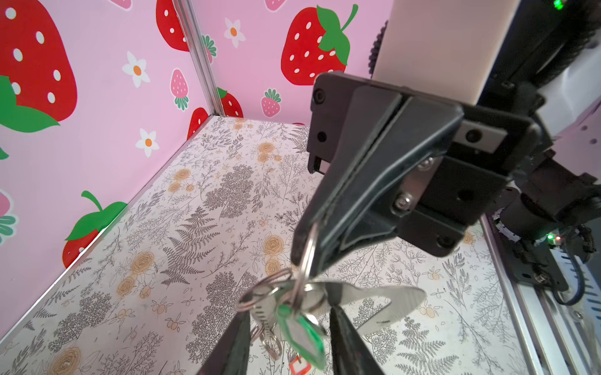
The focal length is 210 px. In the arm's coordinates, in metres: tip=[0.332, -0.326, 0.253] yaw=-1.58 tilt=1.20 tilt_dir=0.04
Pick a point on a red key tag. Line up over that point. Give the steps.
Red key tag: pixel (295, 363)
Spot straight below the gripper: (309, 372)
Gap right in the picture ≈ -0.017 m
Gap up in the picture ≈ 0.009 m
Picture right, in the arm's axes = (cos(yaw), sin(yaw)) = (cos(-1.58), sin(-1.58)) = (-0.009, -1.000)
Picture up, in the arm's axes = (-sin(yaw), cos(yaw)) = (1.000, -0.009)
Move = gap right · picture right + gap up · picture up = -0.017 · (-0.009, -1.000) + 0.009 · (1.000, -0.009) = (0.009, 0.017) m
Goal = tip + move = (0.332, -0.326) + (0.009, 0.017) = (0.341, -0.309) m
Distance to move = √(0.009² + 0.017²) = 0.019 m
Lined up to begin with (within 0.02 m)? 0.019 < 0.02, so yes
